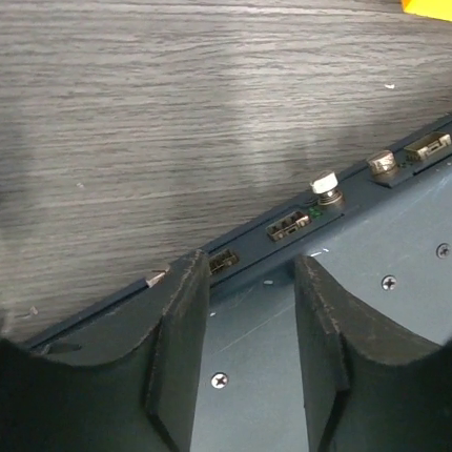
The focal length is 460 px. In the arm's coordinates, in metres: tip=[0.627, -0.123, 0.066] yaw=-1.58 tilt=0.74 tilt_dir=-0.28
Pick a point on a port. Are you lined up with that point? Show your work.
Port: at (288, 225)
Going straight down, the gripper lands at: (239, 245)
Offset right in the image ~ 0.018 m
Offset up in the image ~ 0.006 m
Image right, in the arm's axes = (cos(yaw), sin(yaw)) = (cos(-1.58), sin(-1.58)) = (-0.009, -1.000)
Image up, in the arm's axes = (-sin(yaw), cos(yaw)) = (1.000, -0.009)
Move = offset right * image right + offset up * image up = 0.018 * (-0.009, -1.000) + 0.006 * (1.000, -0.009) = (0.006, -0.018) m
Target = tip + move = (0.627, -0.123) + (0.006, -0.018) = (0.633, -0.141) m
Length of the move = sqrt(0.006**2 + (-0.018)**2) = 0.019 m
Lined up (within 0.02 m)? 0.019 < 0.02, so yes
